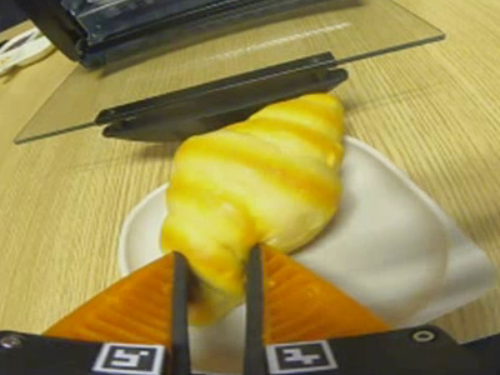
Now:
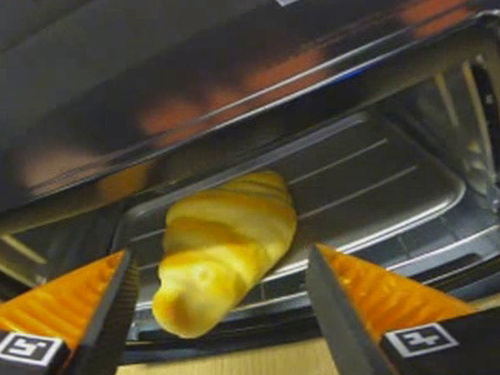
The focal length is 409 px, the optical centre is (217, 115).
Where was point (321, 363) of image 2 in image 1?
[228, 57]
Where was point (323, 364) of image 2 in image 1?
[229, 58]
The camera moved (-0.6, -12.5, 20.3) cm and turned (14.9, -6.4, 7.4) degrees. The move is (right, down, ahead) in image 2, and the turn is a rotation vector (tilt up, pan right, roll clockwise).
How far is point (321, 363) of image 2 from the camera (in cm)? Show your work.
Same point in image 1: (228, 57)
Lens distortion: too large to triangulate
Estimated depth ≈ 18.4 cm
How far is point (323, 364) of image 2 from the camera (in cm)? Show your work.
Same point in image 1: (229, 58)
Lens distortion: too large to triangulate
Estimated depth ≈ 18.4 cm
